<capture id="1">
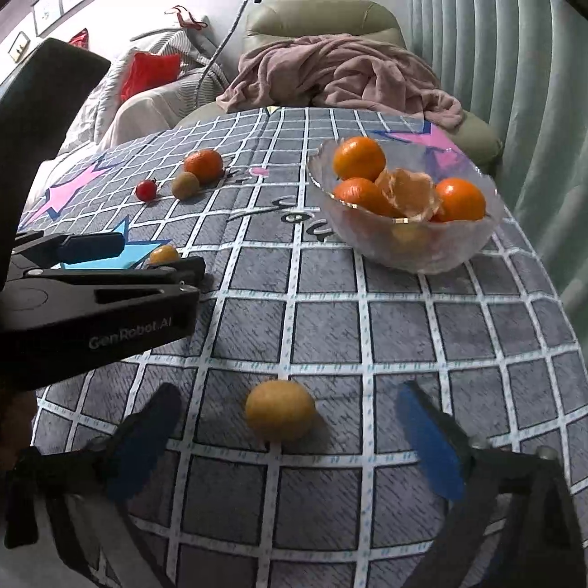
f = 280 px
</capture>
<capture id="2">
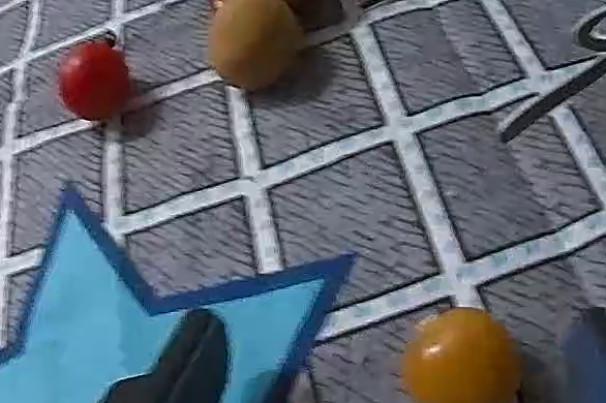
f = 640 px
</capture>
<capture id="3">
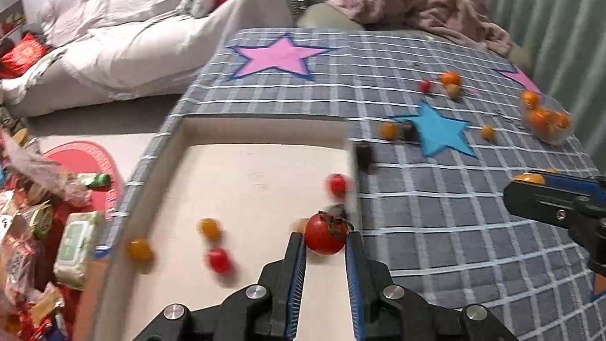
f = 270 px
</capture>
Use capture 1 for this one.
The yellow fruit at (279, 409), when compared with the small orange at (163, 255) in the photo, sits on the right.
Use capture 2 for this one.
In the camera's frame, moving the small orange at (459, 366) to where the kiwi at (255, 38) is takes 48 millimeters to the left, 68 millimeters up and 56 millimeters forward.
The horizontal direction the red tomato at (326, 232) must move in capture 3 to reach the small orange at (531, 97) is right.
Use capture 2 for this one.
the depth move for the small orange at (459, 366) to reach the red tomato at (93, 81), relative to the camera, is farther
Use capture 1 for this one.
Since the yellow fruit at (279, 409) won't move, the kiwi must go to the right in the image to meet it.
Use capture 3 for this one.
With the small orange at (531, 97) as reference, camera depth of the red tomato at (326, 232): closer.
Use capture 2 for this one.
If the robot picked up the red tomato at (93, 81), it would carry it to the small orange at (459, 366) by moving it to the right in the frame.
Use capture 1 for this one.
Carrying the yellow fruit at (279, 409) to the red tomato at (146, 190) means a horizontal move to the left in the frame.
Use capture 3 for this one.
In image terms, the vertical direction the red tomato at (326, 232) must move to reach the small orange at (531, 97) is up.
